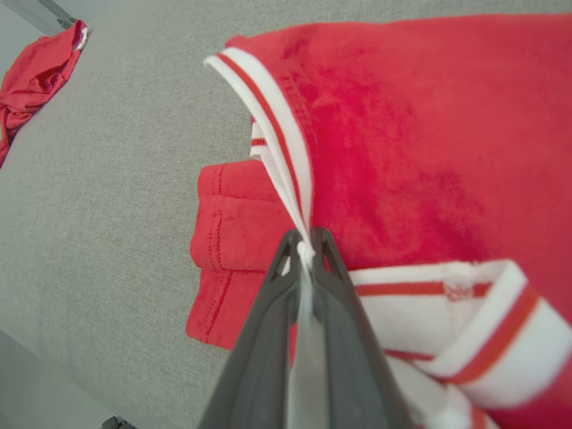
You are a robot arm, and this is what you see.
sensor-to-point at (160,345) distance (centimetres) = 21
sensor-to-point at (206,280) distance (centimetres) = 19
sensor-to-point at (386,96) distance (centimetres) = 15
sensor-to-point at (164,266) distance (centimetres) = 22
sensor-to-point at (370,92) distance (centimetres) = 15
sensor-to-point at (193,241) distance (centimetres) = 18
